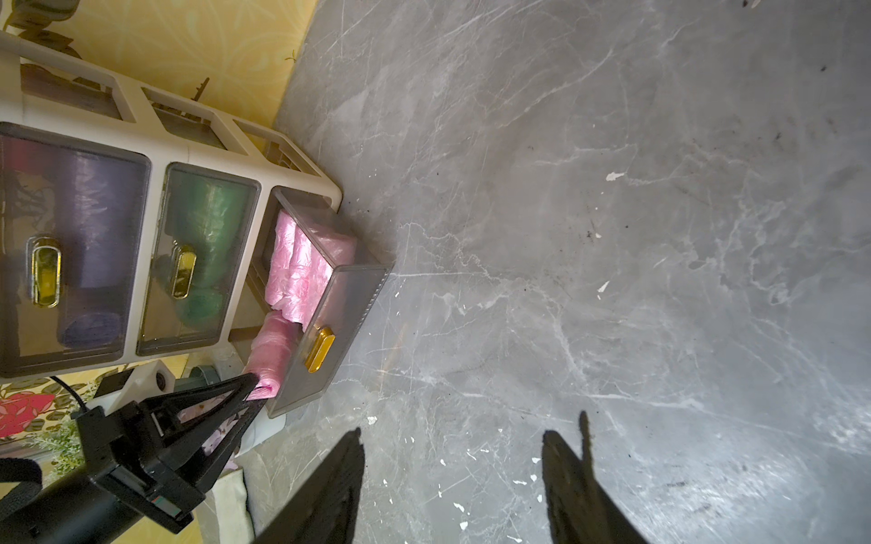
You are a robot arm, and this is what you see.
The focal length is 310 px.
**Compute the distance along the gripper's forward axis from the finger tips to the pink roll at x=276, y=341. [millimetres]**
Still 182 millimetres.

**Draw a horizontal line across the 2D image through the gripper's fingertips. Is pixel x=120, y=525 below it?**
Yes.

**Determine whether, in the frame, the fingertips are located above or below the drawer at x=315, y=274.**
In the frame, the fingertips are below the drawer at x=315, y=274.

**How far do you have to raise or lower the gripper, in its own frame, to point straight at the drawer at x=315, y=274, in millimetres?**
Go 48 millimetres down.

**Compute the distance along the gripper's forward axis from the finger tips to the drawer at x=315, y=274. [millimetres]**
Still 206 millimetres.

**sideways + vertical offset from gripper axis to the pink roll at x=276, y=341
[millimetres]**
Go 170 millimetres left and 105 millimetres down.

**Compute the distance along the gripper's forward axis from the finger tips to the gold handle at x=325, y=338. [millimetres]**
Still 169 millimetres.

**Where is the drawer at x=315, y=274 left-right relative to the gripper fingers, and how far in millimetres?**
Roughly 129 millimetres left.

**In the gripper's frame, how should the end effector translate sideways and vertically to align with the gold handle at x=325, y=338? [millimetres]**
It's 115 millimetres left and 92 millimetres down.

